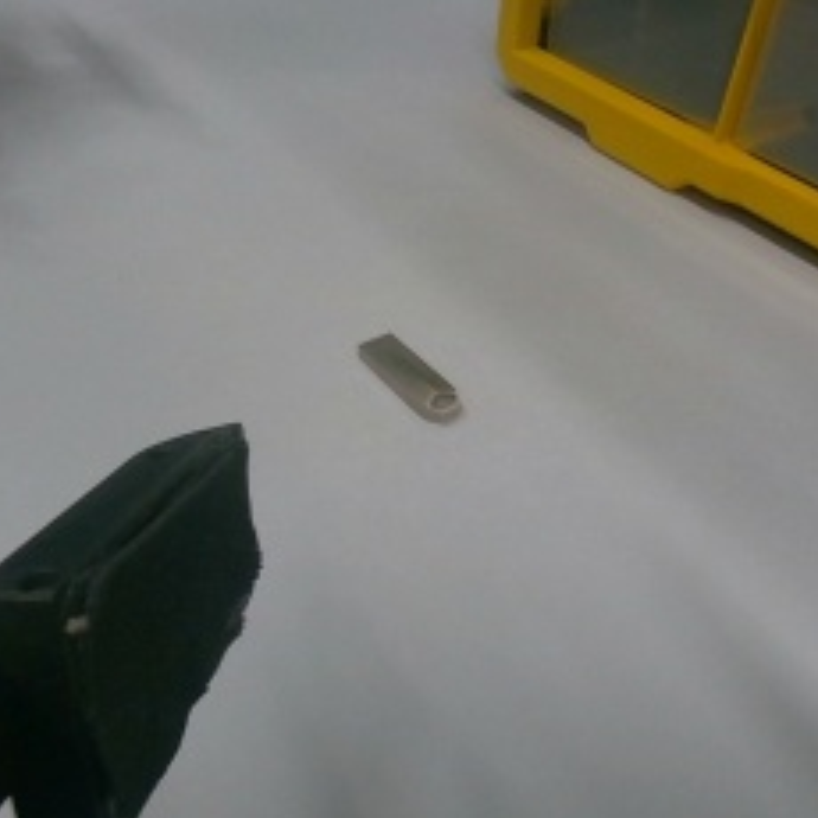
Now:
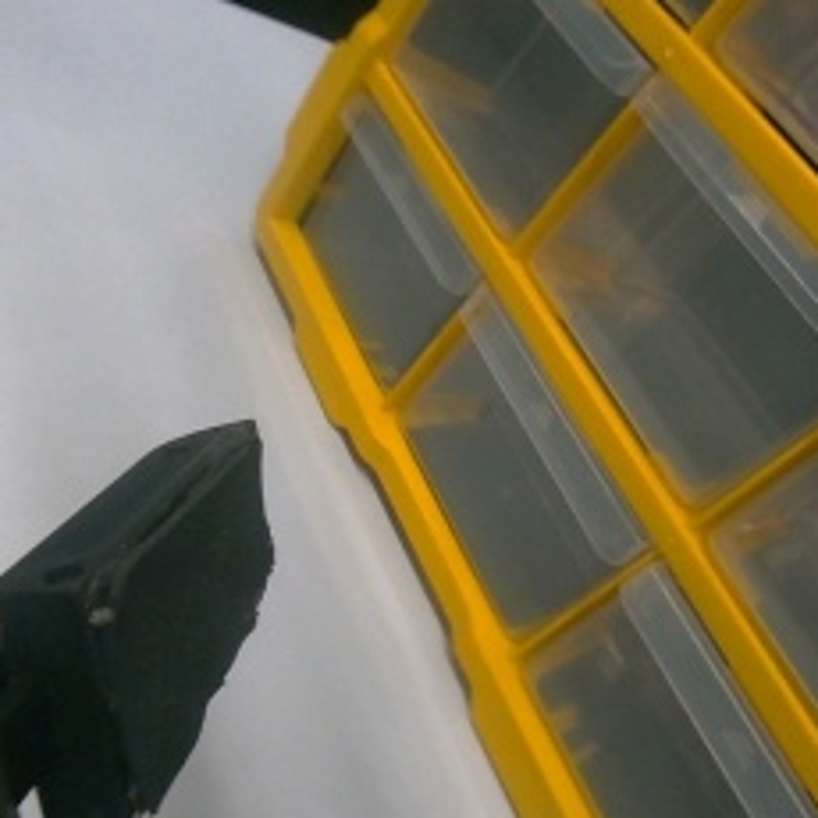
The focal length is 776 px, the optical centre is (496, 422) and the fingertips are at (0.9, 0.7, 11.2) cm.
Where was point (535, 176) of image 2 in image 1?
out of view
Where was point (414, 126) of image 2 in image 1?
out of view
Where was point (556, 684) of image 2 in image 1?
out of view
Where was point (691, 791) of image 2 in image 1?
out of view
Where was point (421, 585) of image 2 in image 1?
out of view
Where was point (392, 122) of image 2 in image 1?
out of view
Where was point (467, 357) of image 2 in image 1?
[778, 51]
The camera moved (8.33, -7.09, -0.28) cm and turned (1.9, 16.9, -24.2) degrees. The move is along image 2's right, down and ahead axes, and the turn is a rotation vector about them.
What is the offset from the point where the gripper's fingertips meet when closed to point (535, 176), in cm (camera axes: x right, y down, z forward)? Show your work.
Match in image 1: out of view, so can't triangulate
Estimated depth ≈ 28.4 cm
Right of the camera = (x − centre x) × depth / focal length = (535 − 496) × 28.4 / 776 = 1.4 cm
Down from the camera = (y − centre y) × depth / focal length = (176 − 422) × 28.4 / 776 = -9.0 cm
Offset = (right, down, depth) − fingertips = (1.4, -9.0, 28.4) − (0.9, 0.7, 11.2) = (0.5, -9.7, 17.2) cm
Between the fingers? no
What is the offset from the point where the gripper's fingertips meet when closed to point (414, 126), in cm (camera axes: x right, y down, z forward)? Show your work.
Match in image 1: out of view, so can't triangulate
Estimated depth ≈ 31.7 cm
Right of the camera = (x − centre x) × depth / focal length = (414 − 496) × 31.7 / 776 = -3.3 cm
Down from the camera = (y − centre y) × depth / focal length = (126 − 422) × 31.7 / 776 = -12.1 cm
Offset = (right, down, depth) − fingertips = (-3.3, -12.1, 31.7) − (0.9, 0.7, 11.2) = (-4.2, -12.8, 20.5) cm
Between the fingers? no
